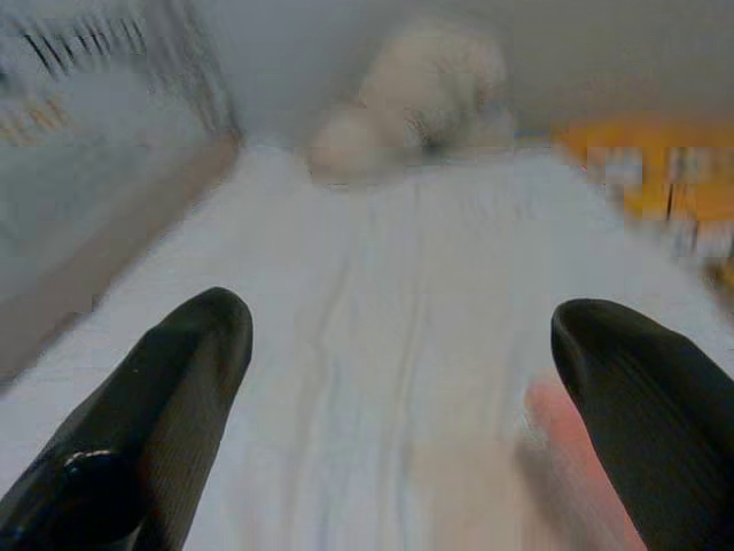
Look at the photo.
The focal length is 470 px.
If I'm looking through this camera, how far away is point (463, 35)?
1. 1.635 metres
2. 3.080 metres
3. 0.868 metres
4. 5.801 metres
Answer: 3. 0.868 metres
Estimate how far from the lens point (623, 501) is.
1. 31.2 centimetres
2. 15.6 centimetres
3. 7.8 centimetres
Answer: 3. 7.8 centimetres
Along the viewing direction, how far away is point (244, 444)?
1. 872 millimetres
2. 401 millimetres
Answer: 2. 401 millimetres
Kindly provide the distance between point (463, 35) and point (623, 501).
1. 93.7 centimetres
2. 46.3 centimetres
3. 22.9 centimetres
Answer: 1. 93.7 centimetres
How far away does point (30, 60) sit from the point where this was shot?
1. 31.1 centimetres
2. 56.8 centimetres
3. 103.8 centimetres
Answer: 2. 56.8 centimetres
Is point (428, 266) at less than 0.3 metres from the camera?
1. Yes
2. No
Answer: 2. No
